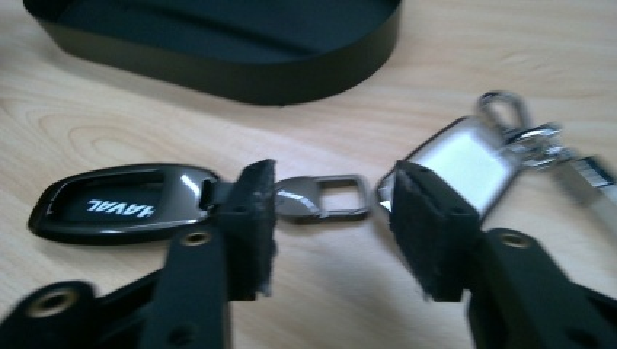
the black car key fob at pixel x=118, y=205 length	8.2 cm
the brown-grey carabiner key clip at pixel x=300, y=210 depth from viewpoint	13.6 cm
